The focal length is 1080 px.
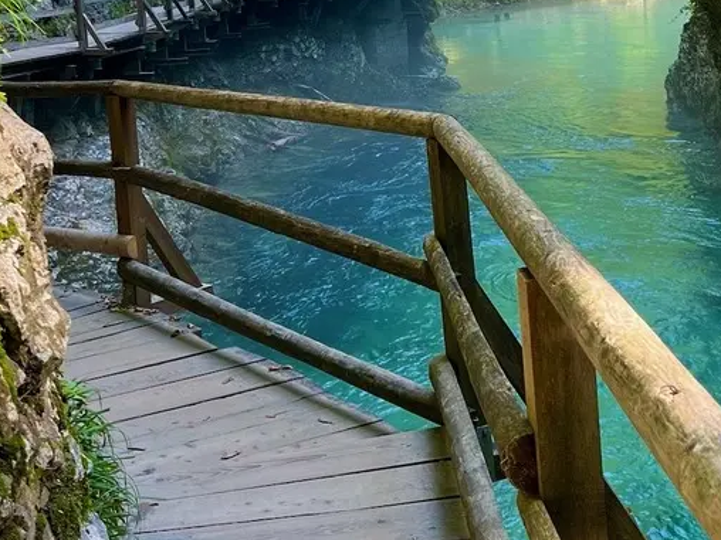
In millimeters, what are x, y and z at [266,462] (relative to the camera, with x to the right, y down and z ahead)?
(-285, 585, 3276)

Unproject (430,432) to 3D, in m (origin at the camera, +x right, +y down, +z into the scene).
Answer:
(0.21, 0.50, 3.27)

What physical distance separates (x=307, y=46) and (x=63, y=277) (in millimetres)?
11469

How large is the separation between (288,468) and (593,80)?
2304 cm

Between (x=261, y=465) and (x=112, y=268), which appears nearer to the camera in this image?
(x=261, y=465)

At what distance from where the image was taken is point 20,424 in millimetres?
2244

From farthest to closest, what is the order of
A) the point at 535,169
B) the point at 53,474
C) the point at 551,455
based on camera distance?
the point at 535,169, the point at 53,474, the point at 551,455

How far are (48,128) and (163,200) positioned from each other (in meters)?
1.93

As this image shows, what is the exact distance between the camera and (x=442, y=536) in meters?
2.71

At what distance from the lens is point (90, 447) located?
9.71 feet

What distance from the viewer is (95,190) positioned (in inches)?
511

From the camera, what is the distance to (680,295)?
1104cm

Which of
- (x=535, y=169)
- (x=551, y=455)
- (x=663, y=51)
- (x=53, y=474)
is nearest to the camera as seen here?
(x=551, y=455)

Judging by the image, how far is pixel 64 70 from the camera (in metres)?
12.8

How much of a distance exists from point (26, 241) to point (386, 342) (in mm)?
8232

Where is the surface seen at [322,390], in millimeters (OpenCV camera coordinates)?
(-130, 422, 3773)

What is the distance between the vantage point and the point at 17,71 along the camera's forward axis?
12.1 metres

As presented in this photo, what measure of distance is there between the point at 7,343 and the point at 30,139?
70cm

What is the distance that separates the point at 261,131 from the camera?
64.3ft

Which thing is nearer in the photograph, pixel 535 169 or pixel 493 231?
pixel 493 231

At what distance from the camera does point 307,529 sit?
286cm

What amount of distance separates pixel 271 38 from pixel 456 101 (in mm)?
4609

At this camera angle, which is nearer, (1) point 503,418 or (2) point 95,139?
(1) point 503,418
